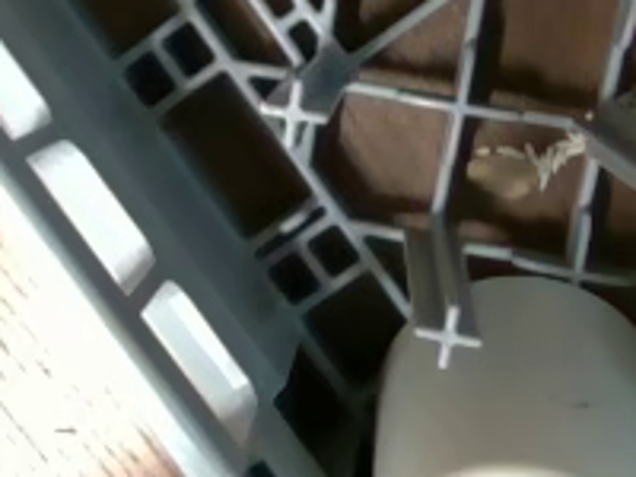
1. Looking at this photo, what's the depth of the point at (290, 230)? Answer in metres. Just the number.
0.291
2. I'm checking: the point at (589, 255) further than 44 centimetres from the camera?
no
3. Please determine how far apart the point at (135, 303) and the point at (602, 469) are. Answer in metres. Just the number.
0.101
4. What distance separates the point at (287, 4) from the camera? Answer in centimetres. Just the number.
27.7
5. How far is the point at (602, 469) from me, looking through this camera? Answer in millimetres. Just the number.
210
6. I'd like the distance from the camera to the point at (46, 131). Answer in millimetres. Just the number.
226
